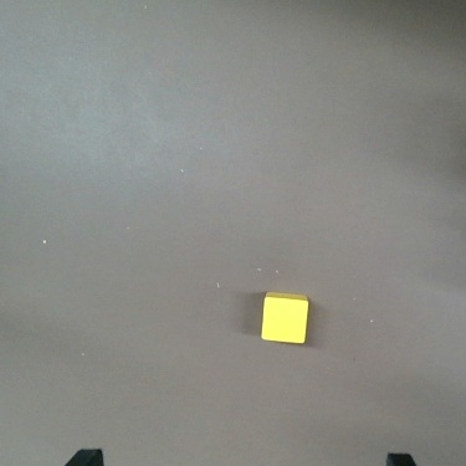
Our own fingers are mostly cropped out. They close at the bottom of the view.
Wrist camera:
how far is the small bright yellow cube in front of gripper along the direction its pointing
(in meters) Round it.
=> approximately 0.38 m
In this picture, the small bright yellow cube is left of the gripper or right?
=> right
